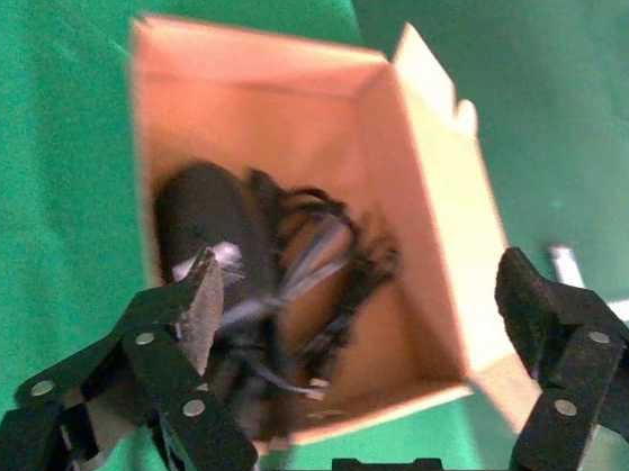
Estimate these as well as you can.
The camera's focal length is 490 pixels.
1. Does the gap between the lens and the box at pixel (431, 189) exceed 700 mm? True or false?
false
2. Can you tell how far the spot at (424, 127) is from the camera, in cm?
about 38.4 cm
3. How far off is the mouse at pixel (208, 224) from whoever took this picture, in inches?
about 11.0 in
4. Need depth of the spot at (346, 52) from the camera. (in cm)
about 35.4 cm
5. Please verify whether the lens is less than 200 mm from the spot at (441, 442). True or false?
false
